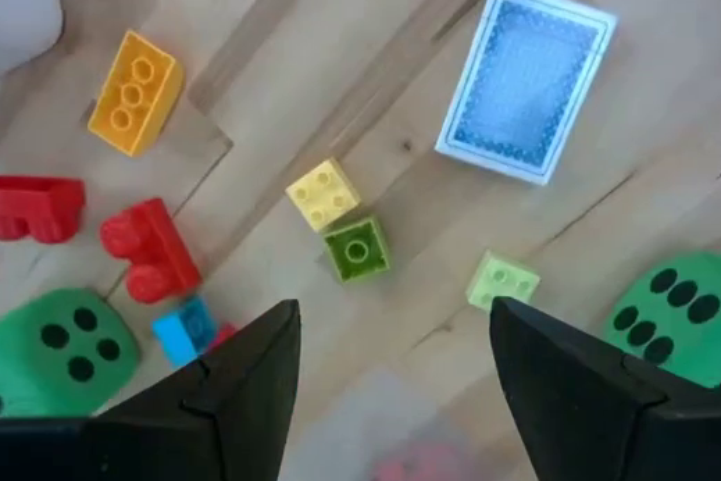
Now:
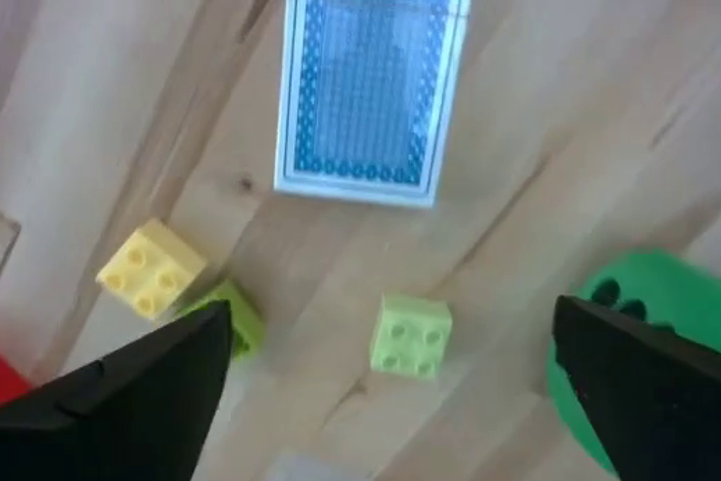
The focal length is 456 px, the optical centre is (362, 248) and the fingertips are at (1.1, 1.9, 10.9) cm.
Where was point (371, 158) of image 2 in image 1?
[511, 140]
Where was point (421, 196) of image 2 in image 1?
[540, 175]
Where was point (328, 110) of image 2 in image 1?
[488, 101]
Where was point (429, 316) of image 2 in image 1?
[524, 271]
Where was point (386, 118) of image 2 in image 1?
[529, 114]
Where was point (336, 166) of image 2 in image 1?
[485, 141]
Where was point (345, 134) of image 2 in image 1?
[496, 120]
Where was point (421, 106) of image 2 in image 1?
[556, 110]
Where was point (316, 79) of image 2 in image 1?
[486, 77]
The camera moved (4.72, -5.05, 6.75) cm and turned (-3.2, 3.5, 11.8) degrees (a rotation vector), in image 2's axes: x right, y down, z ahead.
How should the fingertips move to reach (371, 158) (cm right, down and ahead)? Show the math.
In image 1: (511, 140)
Lens distortion: small
Without the rotation = (511, 140) rotated by (3.2, -3.5, -11.8) degrees = (455, 89)
Disparity in x = 455 - 371 = 84 px
Pixels from centre = 455 - 362 = 93 px
Depth = (focal length * move right - pixels from centre * move ahead) / disparity = (456 * 4.72 - 93 * 6.75) / 84 = (2152.32 - 627.75) / 84 = 1524.57 / 84 = 18.1 cm
Right of the camera = (x - centre x) * depth / focal length = (371 - 362) * 18.1 / 456 = 0.4 cm
Down from the camera = (y - centre y) * depth / focal length = (158 - 248) * 18.1 / 456 = -3.6 cm
Offset = (right, down, depth) - fingertips = (0.4, -3.6, 18.1) - (1.1, 1.9, 10.9) = (-0.7, -5.5, 7.2) cm
Would the fingertips close on that exact spot? no
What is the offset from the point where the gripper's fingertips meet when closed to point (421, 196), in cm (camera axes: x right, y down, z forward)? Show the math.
In image 1: (540, 175)
Lens distortion: small
Without the rotation = (540, 175) rotated by (3.2, -3.5, -11.8) degrees = (490, 119)
Disparity in y = 119 - 196 = -77 px
Pixels from centre = 119 - 248 = -129 px
Depth = (focal length * move down - pixels from centre * move ahead) / disparity = (456 * (-5.05) - (-129) * 6.75) / (-77) = (-2302.8 - (-870.75)) / (-77) = -1432.05 / (-77) = 18.6 cm
Right of the camera = (x - centre x) * depth / focal length = (421 - 362) * 18.6 / 456 = 2.4 cm
Down from the camera = (y - centre y) * depth / focal length = (196 - 248) * 18.6 / 456 = -2.1 cm
Offset = (right, down, depth) - fingertips = (2.4, -2.1, 18.6) - (1.1, 1.9, 10.9) = (1.3, -4.0, 7.7) cm
Would the fingertips close on that exact spot? no
